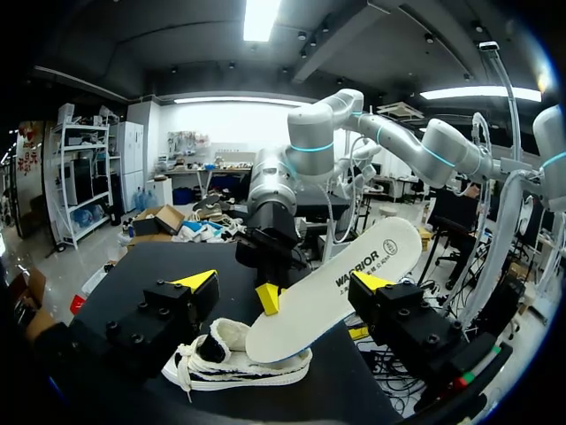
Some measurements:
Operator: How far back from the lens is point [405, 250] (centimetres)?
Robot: 14.2 cm
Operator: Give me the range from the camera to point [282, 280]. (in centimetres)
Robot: 24.8 cm
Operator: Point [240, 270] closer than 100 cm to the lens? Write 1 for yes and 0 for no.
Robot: 1
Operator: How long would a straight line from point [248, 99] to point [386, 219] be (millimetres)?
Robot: 4827 mm
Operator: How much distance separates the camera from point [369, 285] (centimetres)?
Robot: 8.6 cm
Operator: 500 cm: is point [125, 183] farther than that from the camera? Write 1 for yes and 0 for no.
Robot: 0
